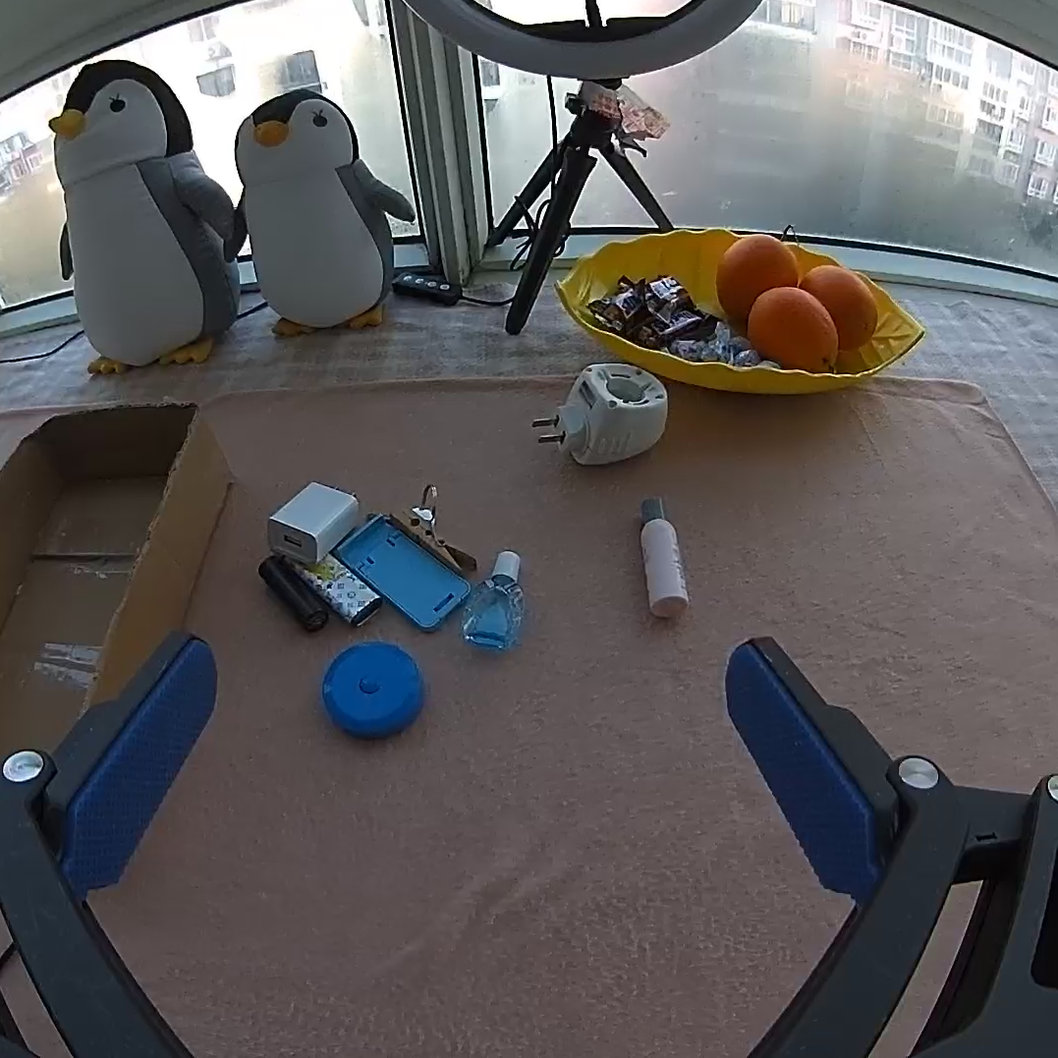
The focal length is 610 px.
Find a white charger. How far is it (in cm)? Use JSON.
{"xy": [313, 519], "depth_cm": 32.9}
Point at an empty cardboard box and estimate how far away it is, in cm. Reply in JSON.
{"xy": [57, 568], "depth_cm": 35.1}
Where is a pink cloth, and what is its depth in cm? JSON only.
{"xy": [810, 568], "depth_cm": 30.6}
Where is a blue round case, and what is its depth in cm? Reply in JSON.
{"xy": [373, 688], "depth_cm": 27.3}
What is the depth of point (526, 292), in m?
0.476
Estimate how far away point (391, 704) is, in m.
0.266
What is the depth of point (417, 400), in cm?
44.3
